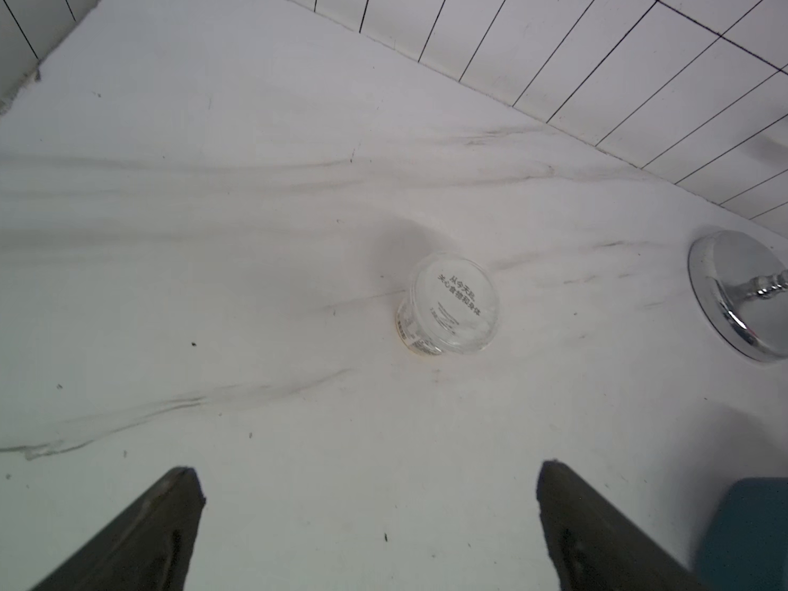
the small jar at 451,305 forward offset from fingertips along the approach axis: 14.9 cm
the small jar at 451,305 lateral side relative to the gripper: right
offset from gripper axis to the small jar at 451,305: 6.4 cm right, 4.0 cm down
